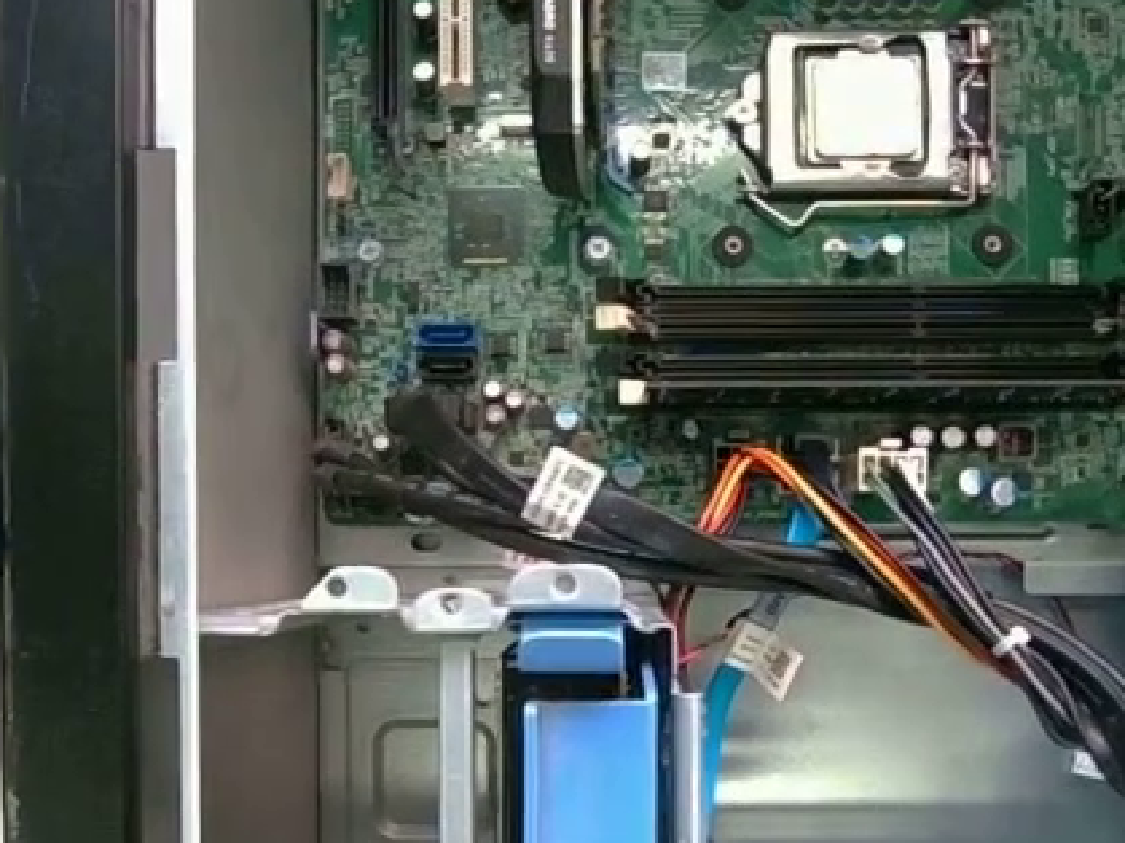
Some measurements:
- Where would the CPU socket land, bottom or top, once the image is given a quarter-turn counterclockwise?
- Top.
- Someone sees this photo directly on a screen. Which half, left or right, should they look at to find the CPU socket?
- Right.
